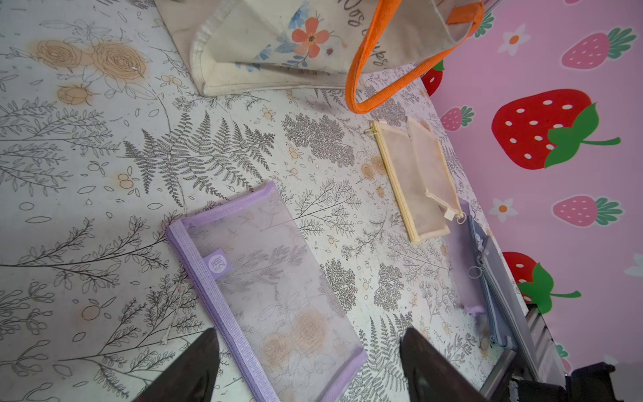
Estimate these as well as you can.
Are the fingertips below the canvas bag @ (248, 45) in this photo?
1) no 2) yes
2
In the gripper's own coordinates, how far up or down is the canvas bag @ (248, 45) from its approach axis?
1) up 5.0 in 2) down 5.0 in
1
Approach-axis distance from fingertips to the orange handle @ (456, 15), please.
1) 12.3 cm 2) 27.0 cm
2
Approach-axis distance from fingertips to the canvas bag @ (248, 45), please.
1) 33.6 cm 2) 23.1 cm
2
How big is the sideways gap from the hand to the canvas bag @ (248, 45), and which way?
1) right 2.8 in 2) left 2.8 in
2
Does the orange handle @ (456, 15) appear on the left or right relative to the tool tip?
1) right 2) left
1
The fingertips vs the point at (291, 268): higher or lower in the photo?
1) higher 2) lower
2
